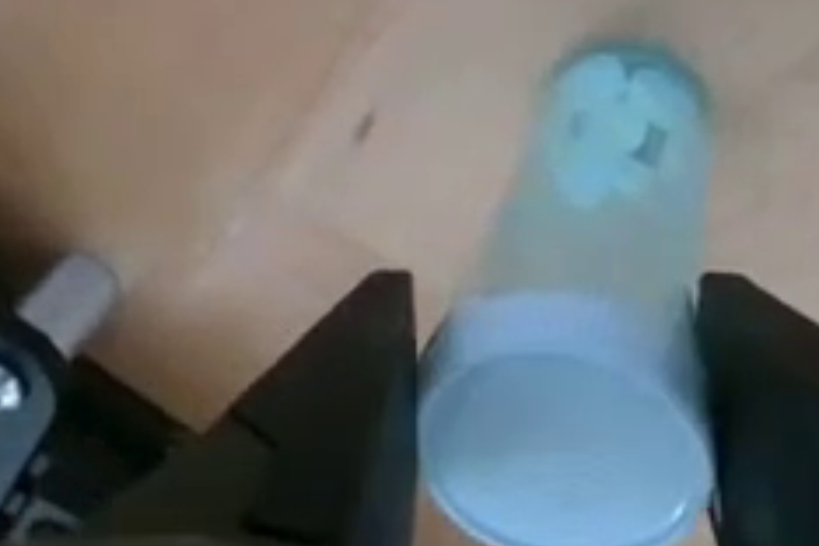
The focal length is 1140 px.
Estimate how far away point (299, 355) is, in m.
0.086
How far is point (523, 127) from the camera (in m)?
0.155
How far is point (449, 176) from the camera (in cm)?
16.2
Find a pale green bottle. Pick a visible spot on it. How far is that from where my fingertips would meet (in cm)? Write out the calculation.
Where the fingertips would meet: pixel (559, 339), depth: about 11.0 cm
Pale green bottle: pixel (575, 358), depth: about 9.2 cm
Ahead = object depth - fingertip depth = 9.2 - 11.0 = -1.8 cm
Right of the fingertips: about 0.0 cm
Down from the fingertips: about -0.2 cm
Straight-line distance = sqrt(ahead^2 + right^2 + down^2) = sqrt((-1.8)^2 + 0.0^2 + (-0.2)^2) = 1.8 cm
